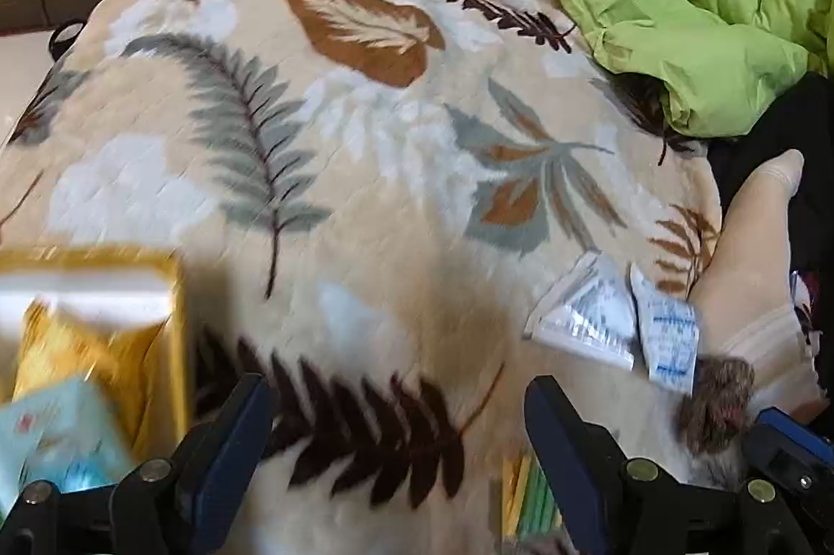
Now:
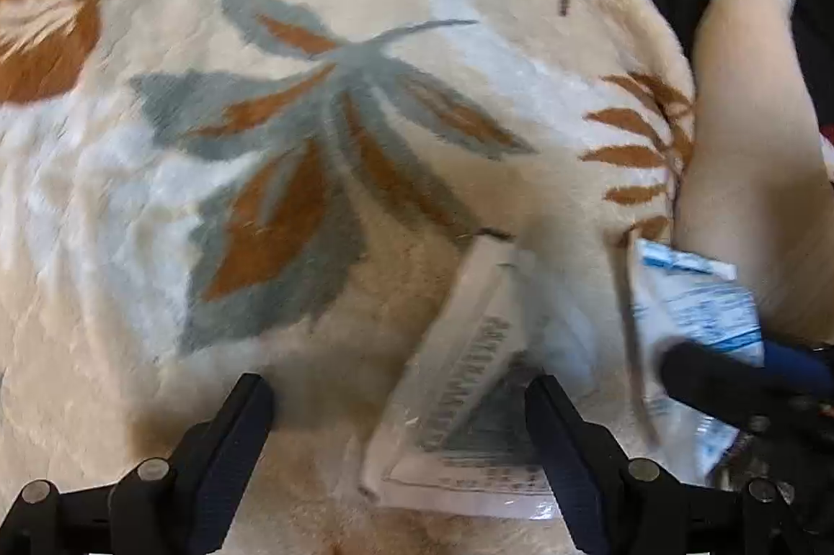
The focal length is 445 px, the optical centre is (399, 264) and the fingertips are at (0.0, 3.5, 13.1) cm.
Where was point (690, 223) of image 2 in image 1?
[699, 295]
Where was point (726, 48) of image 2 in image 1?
[747, 208]
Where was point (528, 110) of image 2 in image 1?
[628, 207]
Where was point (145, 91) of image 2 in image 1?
[452, 115]
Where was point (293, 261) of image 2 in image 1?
[519, 225]
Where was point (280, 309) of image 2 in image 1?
[510, 242]
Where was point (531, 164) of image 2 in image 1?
[623, 232]
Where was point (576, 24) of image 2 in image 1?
[665, 172]
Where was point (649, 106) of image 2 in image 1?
[692, 228]
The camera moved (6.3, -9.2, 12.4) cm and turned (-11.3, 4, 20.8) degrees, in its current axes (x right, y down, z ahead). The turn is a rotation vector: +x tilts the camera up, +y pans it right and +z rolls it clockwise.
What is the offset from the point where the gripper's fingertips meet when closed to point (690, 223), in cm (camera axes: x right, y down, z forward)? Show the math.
In image 1: (699, 295)
Lens distortion: too large to triangulate
Depth by eye ~ 15.9 cm
Right of the camera ~ 12.4 cm
Down from the camera ~ -1.7 cm
Offset = (right, down, depth) - fingertips = (12.4, -1.7, 15.9) - (0.0, 3.5, 13.1) = (12.4, -5.2, 2.8) cm
Would the fingertips close on that exact spot? no
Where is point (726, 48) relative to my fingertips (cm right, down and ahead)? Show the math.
In image 1: (747, 208)
Lens distortion: too large to triangulate
Depth by eye ~ 15.0 cm
Right of the camera ~ 15.6 cm
Down from the camera ~ -10.3 cm
Offset = (right, down, depth) - fingertips = (15.6, -10.3, 15.0) - (0.0, 3.5, 13.1) = (15.6, -13.8, 1.9) cm
Would the fingertips close on that exact spot? no
